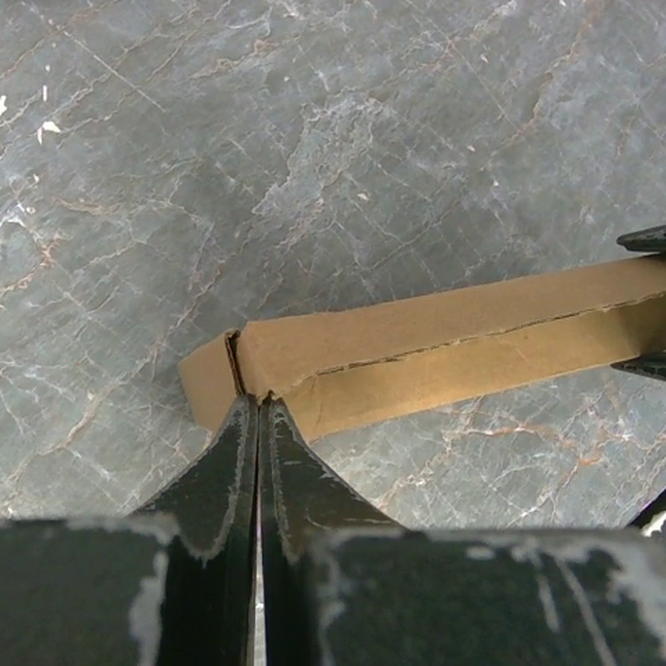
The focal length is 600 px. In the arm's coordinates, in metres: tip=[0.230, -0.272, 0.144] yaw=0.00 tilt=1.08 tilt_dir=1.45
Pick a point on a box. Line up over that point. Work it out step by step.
Box: at (362, 366)
Where the gripper would land: (202, 428)
Offset right in the image ≈ 0.027 m
Offset up in the image ≈ 0.011 m
Image right, in the arm's axes = (cos(yaw), sin(yaw)) = (cos(0.00), sin(0.00)) = (1.000, 0.000)
Image up, in the arm's axes = (-sin(yaw), cos(yaw)) = (0.000, 1.000)
Move = offset right · image right + offset up · image up = 0.027 · (1.000, 0.000) + 0.011 · (0.000, 1.000) = (0.027, 0.011) m
Target = tip + move = (0.230, -0.272) + (0.027, 0.011) = (0.257, -0.261) m
Length of the move = √(0.027² + 0.011²) = 0.029 m
Lined up before moving (within 0.02 m)? 0.029 ≥ 0.02, so no
